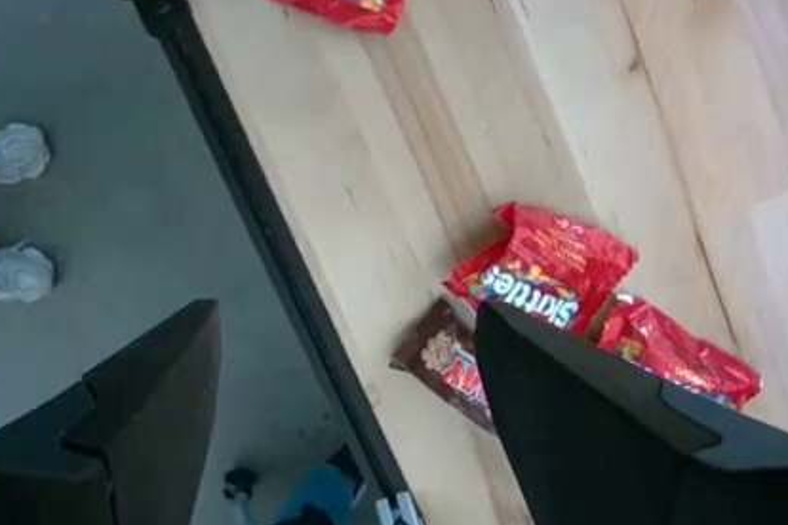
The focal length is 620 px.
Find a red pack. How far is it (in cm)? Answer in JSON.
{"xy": [646, 337], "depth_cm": 29.7}
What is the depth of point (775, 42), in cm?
27.8
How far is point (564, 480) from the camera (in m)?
0.08
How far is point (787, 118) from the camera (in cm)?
28.2
